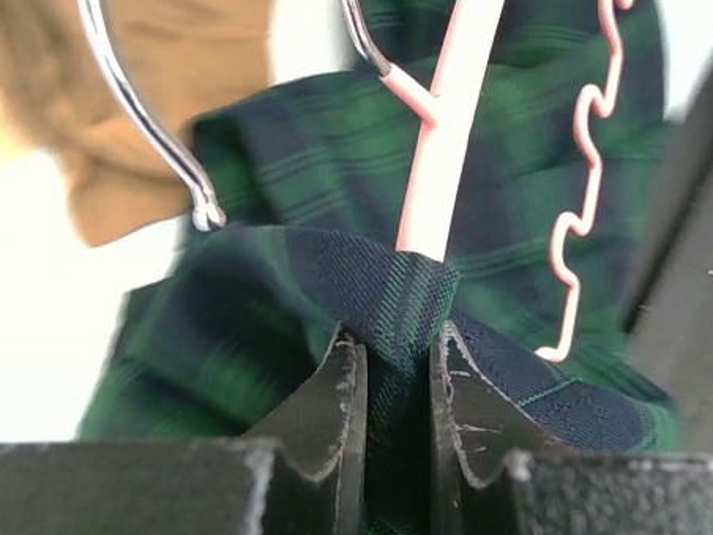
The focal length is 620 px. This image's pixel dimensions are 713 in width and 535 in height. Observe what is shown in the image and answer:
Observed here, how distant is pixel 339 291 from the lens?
5.18 inches

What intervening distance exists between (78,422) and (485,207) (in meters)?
0.283

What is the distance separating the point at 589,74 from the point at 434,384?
0.350 metres

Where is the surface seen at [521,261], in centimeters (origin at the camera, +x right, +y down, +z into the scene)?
(10.1, -0.4, 37.0)

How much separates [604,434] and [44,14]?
1.140ft

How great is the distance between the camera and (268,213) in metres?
0.397

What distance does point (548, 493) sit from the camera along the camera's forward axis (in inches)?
1.44

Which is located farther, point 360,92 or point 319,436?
point 360,92

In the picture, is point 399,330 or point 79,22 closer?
point 399,330

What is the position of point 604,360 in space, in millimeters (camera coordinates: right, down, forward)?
(155, 58, 373)

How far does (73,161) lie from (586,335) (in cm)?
35.2

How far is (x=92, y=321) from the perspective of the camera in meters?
0.413

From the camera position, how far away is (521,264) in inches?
14.55

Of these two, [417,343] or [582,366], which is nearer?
[417,343]

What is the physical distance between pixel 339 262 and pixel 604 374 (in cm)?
29.2

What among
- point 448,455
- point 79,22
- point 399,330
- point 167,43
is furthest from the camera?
point 167,43

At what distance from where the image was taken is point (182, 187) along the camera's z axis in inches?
16.85

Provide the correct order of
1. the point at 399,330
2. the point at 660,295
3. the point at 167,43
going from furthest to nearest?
the point at 167,43
the point at 660,295
the point at 399,330

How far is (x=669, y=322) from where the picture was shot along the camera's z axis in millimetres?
395

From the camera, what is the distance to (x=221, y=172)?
0.412m

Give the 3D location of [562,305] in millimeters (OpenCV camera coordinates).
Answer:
(128, 24, 372)

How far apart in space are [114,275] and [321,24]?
0.778 ft

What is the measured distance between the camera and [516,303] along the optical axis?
365 mm
